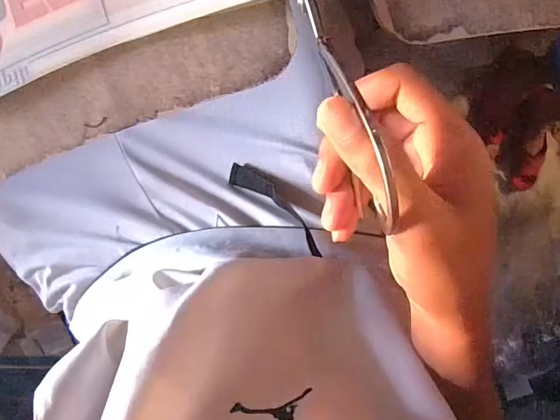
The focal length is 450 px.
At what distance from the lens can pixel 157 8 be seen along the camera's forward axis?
0.668 feet

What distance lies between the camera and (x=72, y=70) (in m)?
0.212

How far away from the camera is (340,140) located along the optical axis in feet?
0.593

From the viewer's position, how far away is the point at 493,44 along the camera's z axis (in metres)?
1.001

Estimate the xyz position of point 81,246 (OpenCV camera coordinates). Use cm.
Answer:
(-20.4, 3.5, 42.4)

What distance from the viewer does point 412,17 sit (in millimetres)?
220

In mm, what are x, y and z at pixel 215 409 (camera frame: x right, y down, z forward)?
(-38, 122, 251)

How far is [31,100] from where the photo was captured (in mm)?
215

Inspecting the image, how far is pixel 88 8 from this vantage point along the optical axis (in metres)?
0.199

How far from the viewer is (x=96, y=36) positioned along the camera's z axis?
20.5cm

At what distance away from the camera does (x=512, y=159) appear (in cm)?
111.1
